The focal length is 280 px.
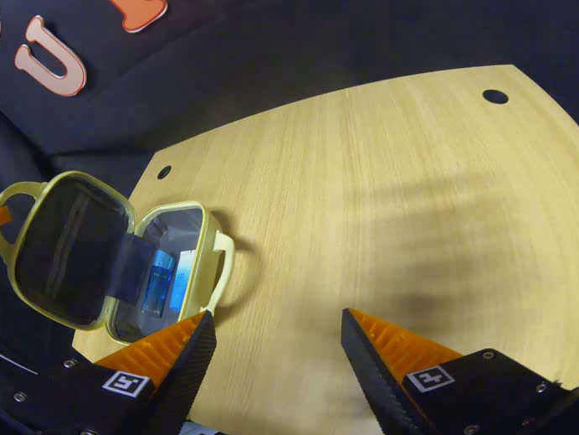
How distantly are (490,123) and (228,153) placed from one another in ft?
1.806

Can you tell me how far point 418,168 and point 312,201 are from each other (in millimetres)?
177

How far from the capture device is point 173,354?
0.099 meters

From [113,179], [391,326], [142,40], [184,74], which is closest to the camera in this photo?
[391,326]

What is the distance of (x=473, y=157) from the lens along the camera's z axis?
1.095ft

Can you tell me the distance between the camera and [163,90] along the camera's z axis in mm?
511

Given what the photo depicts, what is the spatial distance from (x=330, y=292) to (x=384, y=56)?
1.621 feet

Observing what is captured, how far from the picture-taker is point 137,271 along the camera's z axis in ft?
1.489

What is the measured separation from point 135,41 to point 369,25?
464mm

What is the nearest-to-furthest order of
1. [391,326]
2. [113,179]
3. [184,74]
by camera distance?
[391,326] < [184,74] < [113,179]

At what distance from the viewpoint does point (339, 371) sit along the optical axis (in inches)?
10.47

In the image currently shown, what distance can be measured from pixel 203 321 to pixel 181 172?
57.9cm

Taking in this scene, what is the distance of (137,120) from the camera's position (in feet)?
1.947

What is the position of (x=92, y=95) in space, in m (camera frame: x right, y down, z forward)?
(-0.506, -0.351, 0.487)

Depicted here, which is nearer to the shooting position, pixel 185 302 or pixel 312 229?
pixel 185 302

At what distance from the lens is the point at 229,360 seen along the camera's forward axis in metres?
0.323

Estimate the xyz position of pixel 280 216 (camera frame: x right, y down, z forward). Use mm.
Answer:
(-14, -1, 429)

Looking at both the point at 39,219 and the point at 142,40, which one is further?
the point at 142,40

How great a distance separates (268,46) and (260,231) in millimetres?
394

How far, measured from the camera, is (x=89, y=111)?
52.9 centimetres

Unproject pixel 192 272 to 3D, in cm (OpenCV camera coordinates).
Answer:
(-12.8, 8.6, 33.7)

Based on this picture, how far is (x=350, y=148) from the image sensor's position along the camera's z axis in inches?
17.50

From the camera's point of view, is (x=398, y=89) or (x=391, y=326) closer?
(x=391, y=326)
